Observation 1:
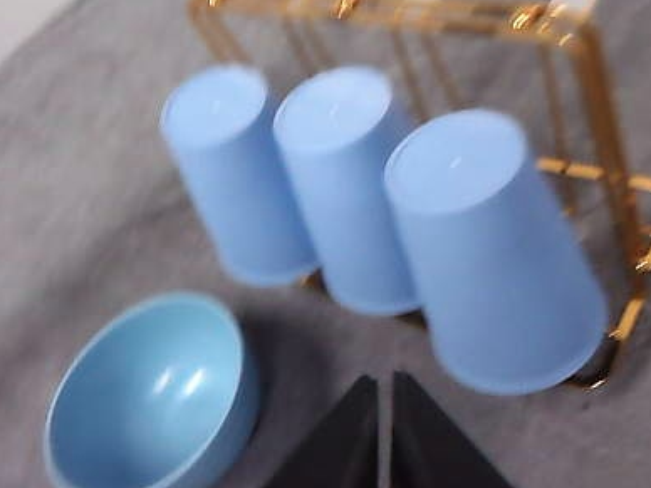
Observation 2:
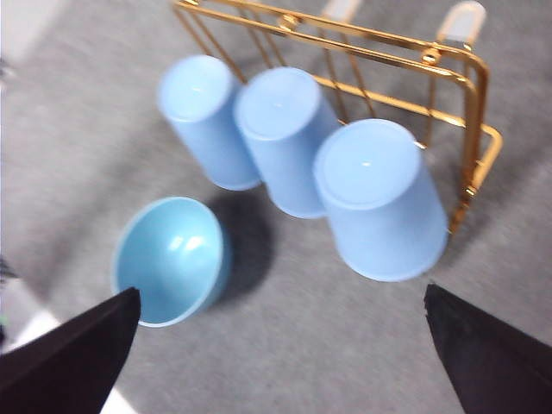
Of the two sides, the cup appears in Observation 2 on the right.
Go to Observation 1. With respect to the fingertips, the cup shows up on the right side of the frame.
